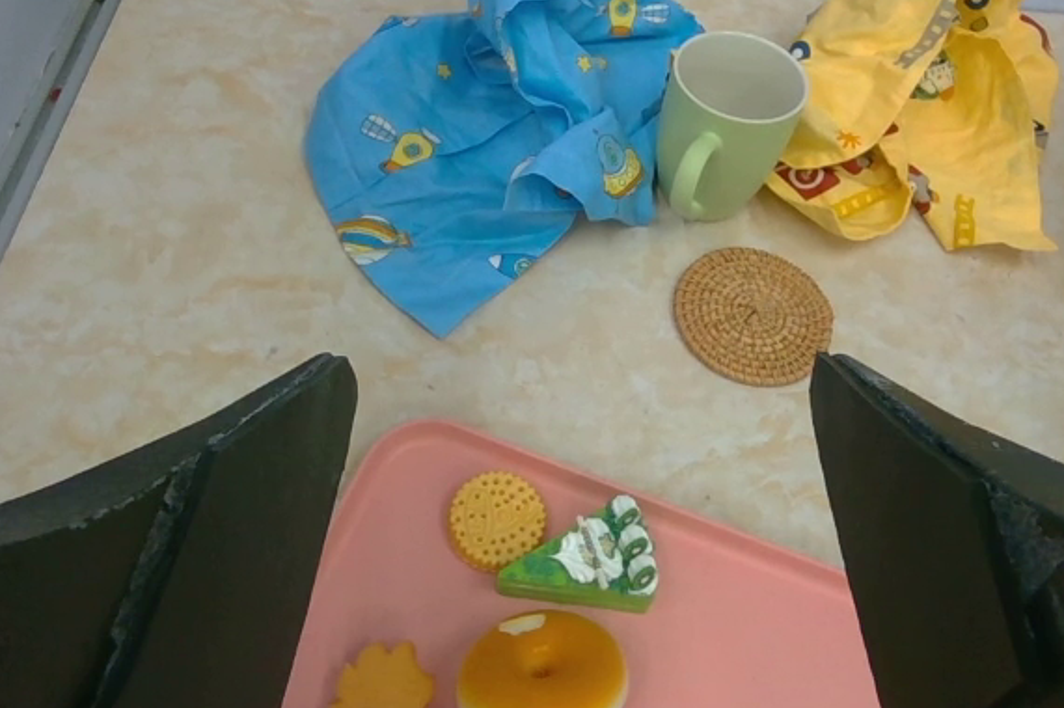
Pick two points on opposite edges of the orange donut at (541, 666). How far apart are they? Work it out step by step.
Actual size ≈ 6.5 cm
Edges: (464, 663), (623, 663)
Size in the image = 623 - 464 = 159 px
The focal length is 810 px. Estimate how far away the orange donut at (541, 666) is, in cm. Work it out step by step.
Depth = focal length * actual size / size in the image = 810 * 6.5 / 159 = 33.1 cm
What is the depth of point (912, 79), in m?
0.527
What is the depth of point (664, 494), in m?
0.420
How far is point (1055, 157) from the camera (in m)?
0.619
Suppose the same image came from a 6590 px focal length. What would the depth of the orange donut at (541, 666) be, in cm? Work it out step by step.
Depth = focal length * actual size / size in the image = 6590 * 6.5 / 159 = 269.4 cm
